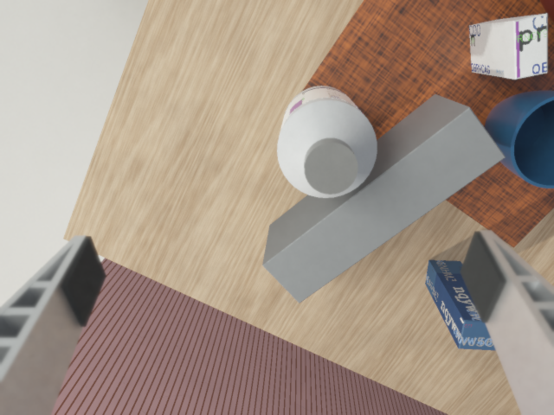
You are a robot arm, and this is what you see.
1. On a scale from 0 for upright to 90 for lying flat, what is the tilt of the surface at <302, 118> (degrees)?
approximately 34 deg
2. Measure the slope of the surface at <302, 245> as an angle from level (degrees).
approximately 0 deg
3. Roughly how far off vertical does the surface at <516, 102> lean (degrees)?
approximately 5 deg
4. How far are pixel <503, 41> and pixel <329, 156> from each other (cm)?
approximately 15.4 centimeters
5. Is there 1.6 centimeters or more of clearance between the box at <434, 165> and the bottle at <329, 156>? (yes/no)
no
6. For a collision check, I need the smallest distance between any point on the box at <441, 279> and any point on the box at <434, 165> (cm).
approximately 8.1 centimeters
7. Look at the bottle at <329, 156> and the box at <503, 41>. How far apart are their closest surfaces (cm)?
approximately 9.6 centimeters
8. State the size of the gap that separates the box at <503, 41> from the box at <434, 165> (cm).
approximately 3.2 centimeters
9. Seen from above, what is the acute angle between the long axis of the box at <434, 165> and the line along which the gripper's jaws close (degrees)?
approximately 40 deg
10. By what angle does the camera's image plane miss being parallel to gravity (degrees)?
approximately 69 deg
